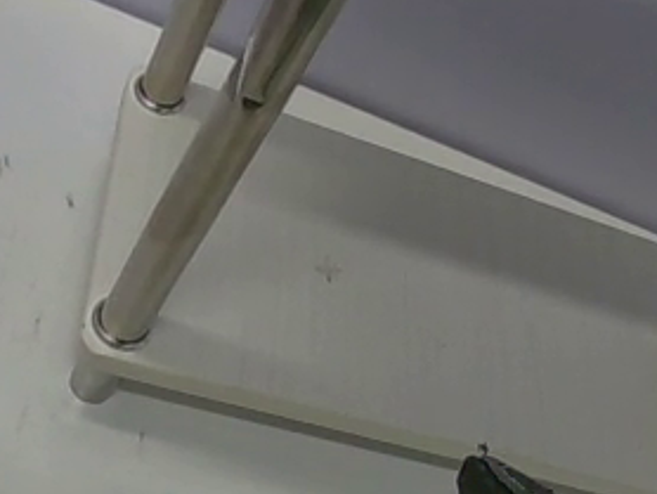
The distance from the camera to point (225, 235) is 51cm.
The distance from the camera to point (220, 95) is 33cm.
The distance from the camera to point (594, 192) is 77cm.
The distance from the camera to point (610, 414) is 56cm.
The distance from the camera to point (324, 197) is 56cm.
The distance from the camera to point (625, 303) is 63cm.
